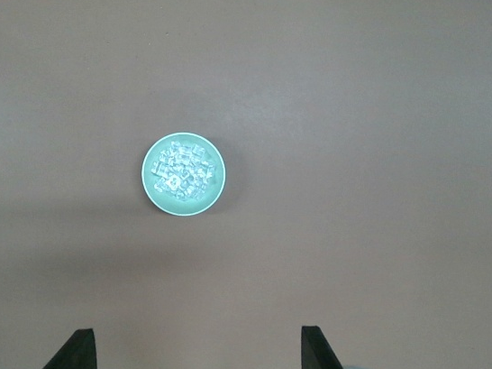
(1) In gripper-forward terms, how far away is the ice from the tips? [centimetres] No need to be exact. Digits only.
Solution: 43
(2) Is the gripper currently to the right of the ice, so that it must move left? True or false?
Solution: True
